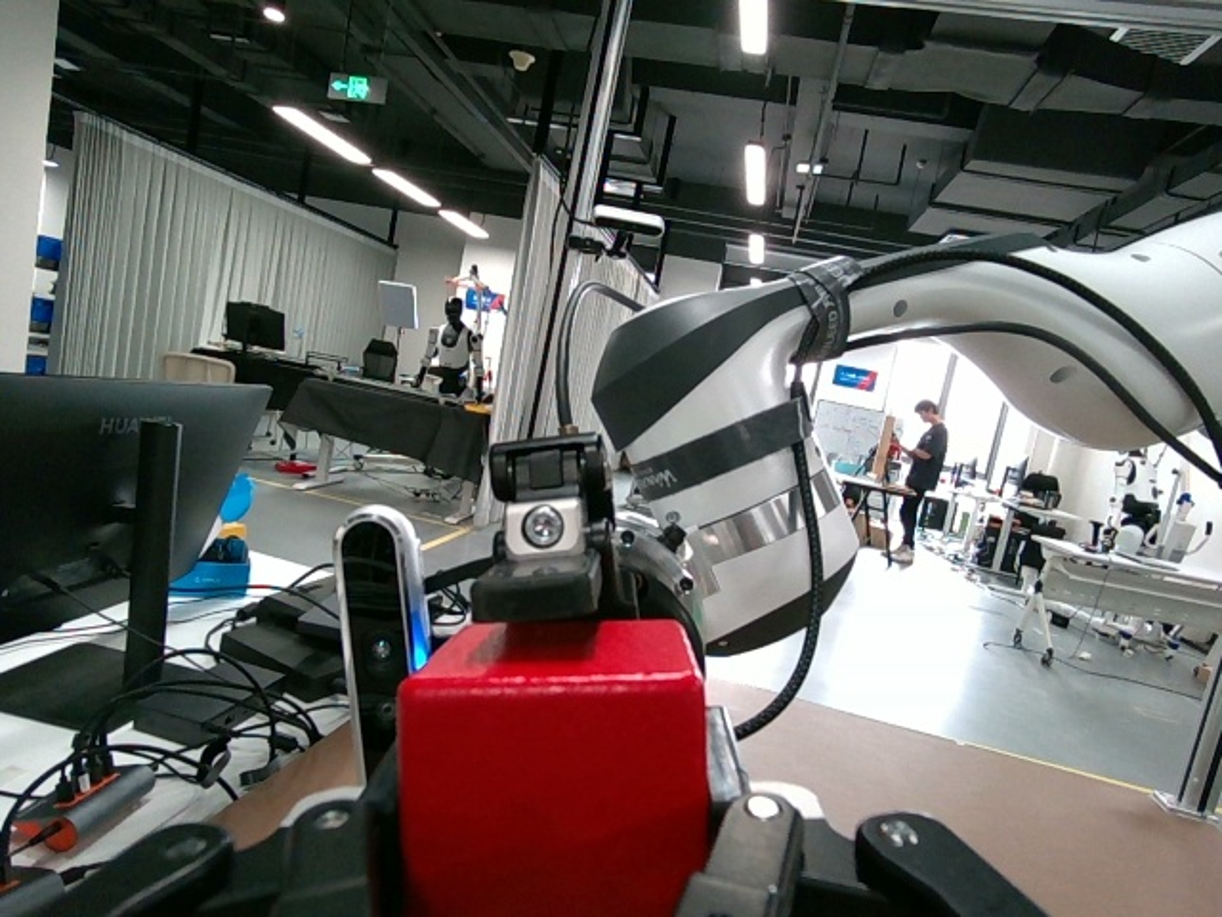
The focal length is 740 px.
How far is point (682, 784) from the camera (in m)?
0.114
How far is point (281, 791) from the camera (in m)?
0.753
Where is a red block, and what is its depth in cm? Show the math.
Pixel: (554, 778)
Endpoints: (400, 775), (705, 767)
Apparent size = sqrt((705 - 400)^2 + (775 - 767)^2) = 305 px
Physical size: about 4.7 cm
Depth = focal length * physical size / apparent size = 740 * 4.7 / 305 = 11.4 cm
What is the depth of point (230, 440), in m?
1.081
